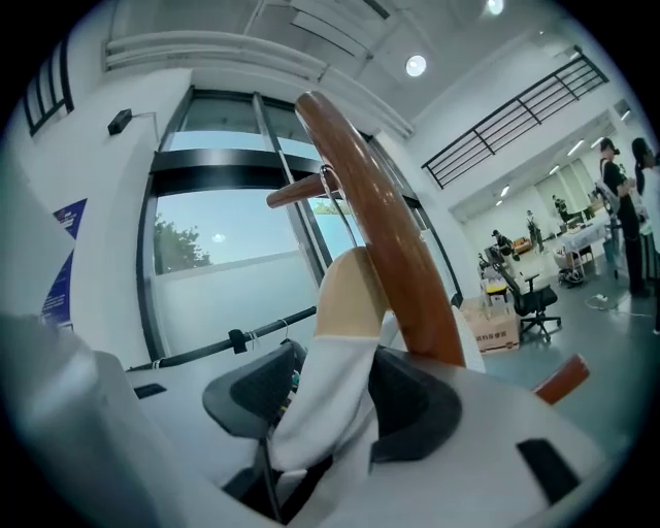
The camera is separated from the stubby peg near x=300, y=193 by 0.13 m.
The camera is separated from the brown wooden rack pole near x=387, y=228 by 0.09 m.
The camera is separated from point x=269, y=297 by 0.80 m.
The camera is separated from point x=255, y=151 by 0.94 m.
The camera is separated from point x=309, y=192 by 0.12 m.
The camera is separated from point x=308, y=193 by 0.12 m.
